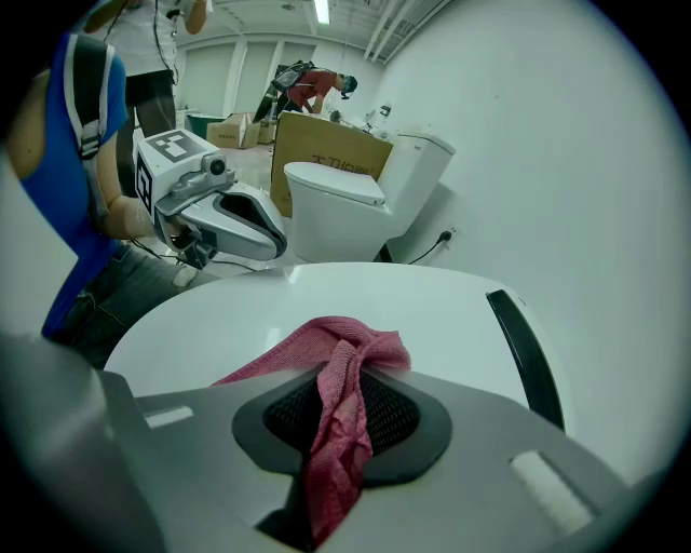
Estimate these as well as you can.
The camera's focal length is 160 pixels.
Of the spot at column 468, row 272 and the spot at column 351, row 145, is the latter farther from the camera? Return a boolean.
True
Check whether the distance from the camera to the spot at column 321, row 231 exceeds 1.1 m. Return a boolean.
False
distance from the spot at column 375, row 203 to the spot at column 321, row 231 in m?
0.263
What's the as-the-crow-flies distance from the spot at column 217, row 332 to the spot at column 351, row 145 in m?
1.035
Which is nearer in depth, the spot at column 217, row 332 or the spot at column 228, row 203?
spot at column 217, row 332
